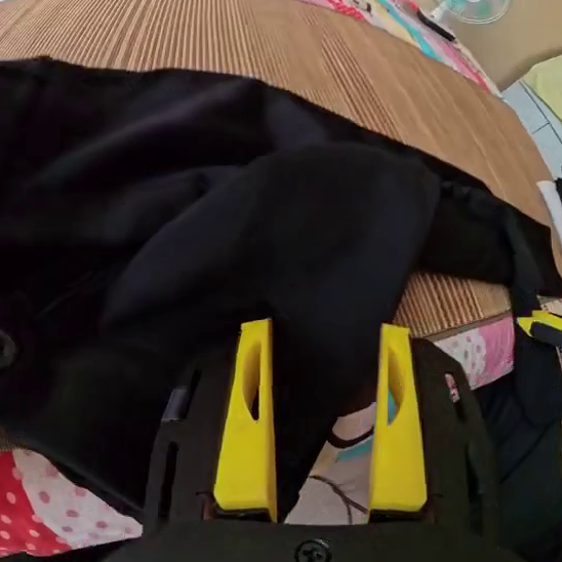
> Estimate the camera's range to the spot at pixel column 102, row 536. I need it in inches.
5.6 inches
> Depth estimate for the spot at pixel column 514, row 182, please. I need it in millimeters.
610 millimeters
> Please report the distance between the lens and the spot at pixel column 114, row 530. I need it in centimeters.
14.8 centimeters
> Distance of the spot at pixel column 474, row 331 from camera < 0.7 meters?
Yes
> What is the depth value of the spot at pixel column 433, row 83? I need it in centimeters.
64.4 centimeters
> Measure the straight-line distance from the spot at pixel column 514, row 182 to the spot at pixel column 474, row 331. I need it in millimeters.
594 millimeters
